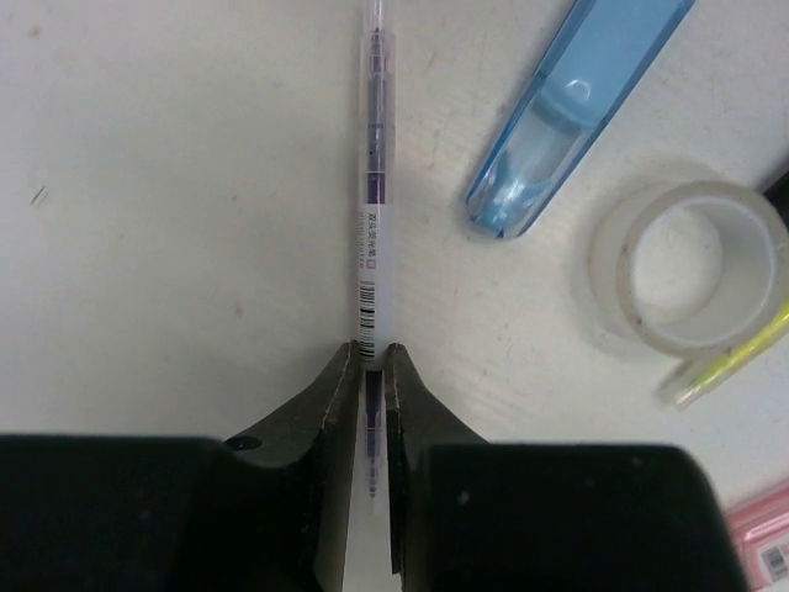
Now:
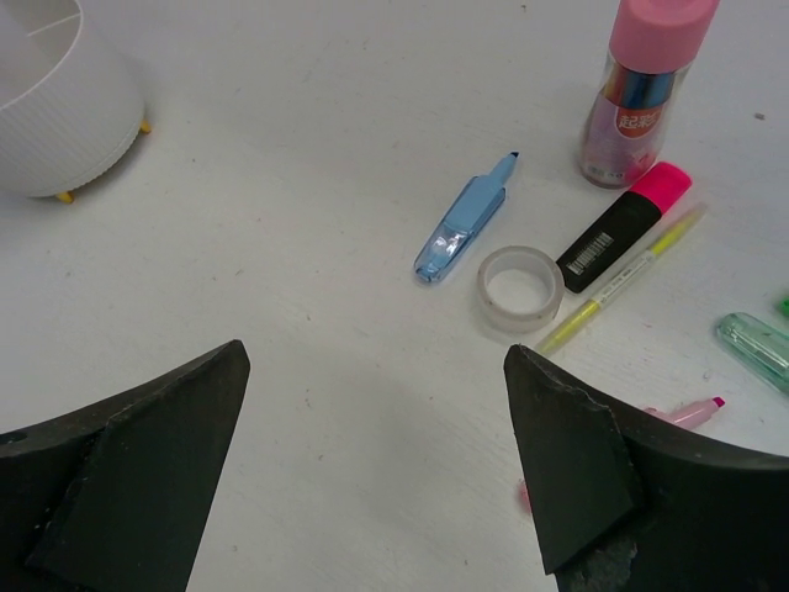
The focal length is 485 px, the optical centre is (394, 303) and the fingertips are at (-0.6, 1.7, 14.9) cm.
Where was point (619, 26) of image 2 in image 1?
out of view
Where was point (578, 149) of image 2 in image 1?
out of view
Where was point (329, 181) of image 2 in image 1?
out of view
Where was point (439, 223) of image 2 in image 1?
[528, 81]
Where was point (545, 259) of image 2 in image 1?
[764, 218]
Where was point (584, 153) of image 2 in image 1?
out of view
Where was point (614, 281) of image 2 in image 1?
out of view
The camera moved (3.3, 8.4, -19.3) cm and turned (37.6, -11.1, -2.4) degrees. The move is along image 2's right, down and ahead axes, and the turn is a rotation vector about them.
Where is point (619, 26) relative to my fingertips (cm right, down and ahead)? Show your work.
Same point in image 1: out of view, so can't triangulate
Depth ≈ 23.3 cm
Right of the camera ≈ 11.0 cm
Down from the camera ≈ -13.5 cm
Offset = (right, down, depth) - fingertips = (11.0, -13.5, 23.3) - (-0.6, 1.7, 14.9) = (11.6, -15.2, 8.4) cm
Between the fingers? no
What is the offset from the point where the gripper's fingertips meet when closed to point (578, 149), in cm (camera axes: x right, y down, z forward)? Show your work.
Same point in image 1: out of view, so can't triangulate
Depth ≈ 33.9 cm
Right of the camera = (x - centre x) * depth / focal length = (578 - 394) * 33.9 / 485 = 12.9 cm
Down from the camera = (y - centre y) * depth / focal length = (149 - 303) * 33.9 / 485 = -10.8 cm
Offset = (right, down, depth) - fingertips = (12.9, -10.8, 33.9) - (-0.6, 1.7, 14.9) = (13.5, -12.5, 19.0) cm
Between the fingers? no
